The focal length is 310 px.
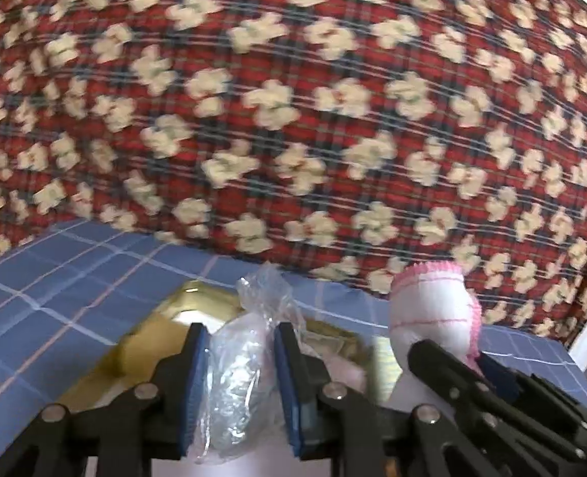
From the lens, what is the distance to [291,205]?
0.470 meters

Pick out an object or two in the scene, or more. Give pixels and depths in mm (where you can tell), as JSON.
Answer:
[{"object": "gold tin tray", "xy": [148, 338], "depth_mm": 214}, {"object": "red bear-print cloth", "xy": [275, 84], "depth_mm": 403}, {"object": "crumpled clear plastic bag", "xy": [245, 384]}]

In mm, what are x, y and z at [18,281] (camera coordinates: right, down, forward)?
(-332, 50, 266)

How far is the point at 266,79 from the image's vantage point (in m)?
0.400

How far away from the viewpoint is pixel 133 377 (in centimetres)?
19.9

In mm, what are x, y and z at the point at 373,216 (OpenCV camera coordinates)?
(127, -35, 479)

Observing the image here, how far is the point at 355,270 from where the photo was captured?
1.705 ft

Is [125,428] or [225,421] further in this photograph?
[225,421]

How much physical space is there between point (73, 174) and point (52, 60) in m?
0.233

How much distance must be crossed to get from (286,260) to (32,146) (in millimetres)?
569

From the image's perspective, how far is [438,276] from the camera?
0.151m

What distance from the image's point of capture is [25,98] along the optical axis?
1.365 feet

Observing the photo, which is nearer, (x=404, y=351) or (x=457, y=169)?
(x=404, y=351)

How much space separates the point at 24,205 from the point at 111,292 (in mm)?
408

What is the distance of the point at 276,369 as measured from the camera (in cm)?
10.4

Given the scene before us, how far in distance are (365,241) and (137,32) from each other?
0.497 meters

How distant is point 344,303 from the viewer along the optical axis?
0.473m

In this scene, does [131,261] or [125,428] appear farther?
[131,261]
